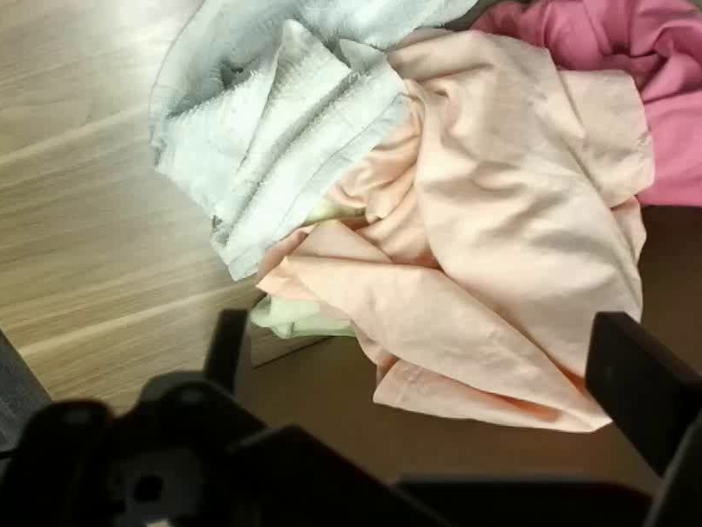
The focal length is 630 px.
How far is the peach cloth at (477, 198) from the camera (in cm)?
42.9
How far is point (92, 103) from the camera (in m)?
0.477
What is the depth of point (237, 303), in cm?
56.9
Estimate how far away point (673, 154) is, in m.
0.435
